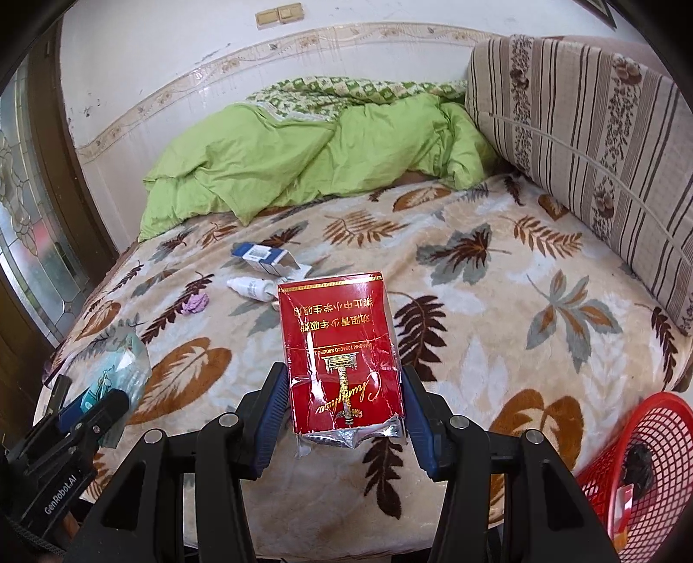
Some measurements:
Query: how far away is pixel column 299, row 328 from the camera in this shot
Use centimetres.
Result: It's 12.0 centimetres away.
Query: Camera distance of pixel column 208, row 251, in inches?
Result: Roughly 20.4 inches.
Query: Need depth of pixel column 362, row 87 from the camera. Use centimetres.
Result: 63.3 centimetres or so.
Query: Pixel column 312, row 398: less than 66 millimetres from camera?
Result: No
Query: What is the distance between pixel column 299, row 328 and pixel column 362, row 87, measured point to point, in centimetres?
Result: roughly 84.9 centimetres
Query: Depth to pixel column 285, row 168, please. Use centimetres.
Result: Somewhere near 58.8 centimetres.
